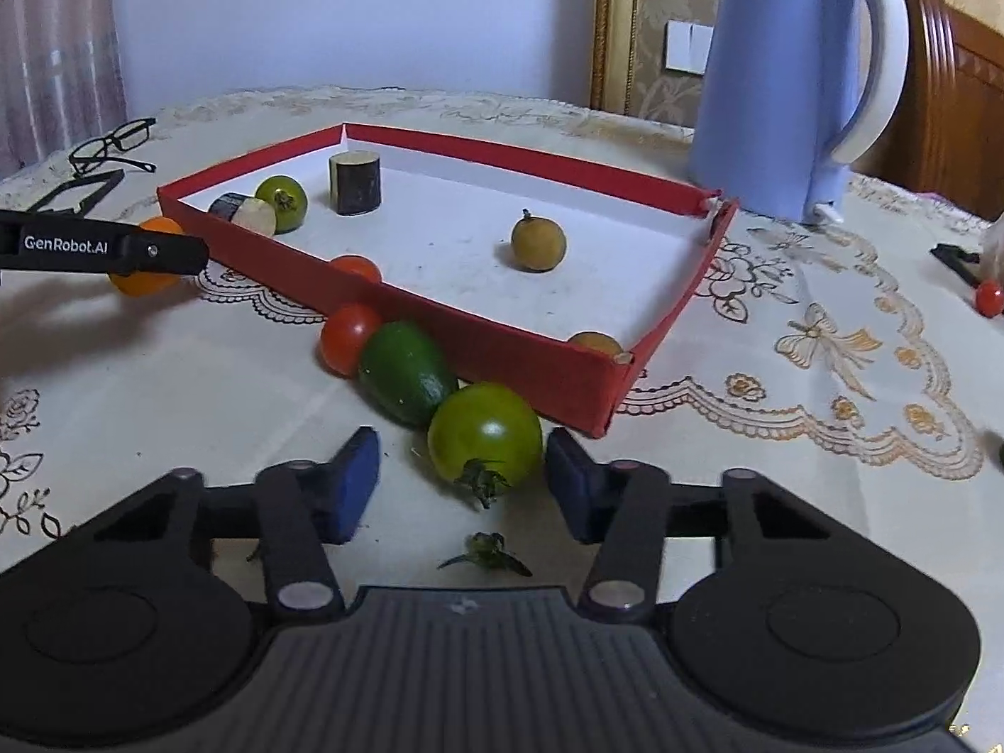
Is the gripper opening of 5cm too narrow to fit around the brown round fruit at (537, 238)? Yes or no? No
Along the horizontal axis of the image, is the green tomato at (281, 193) left or right of the brown round fruit at (537, 238)? Left
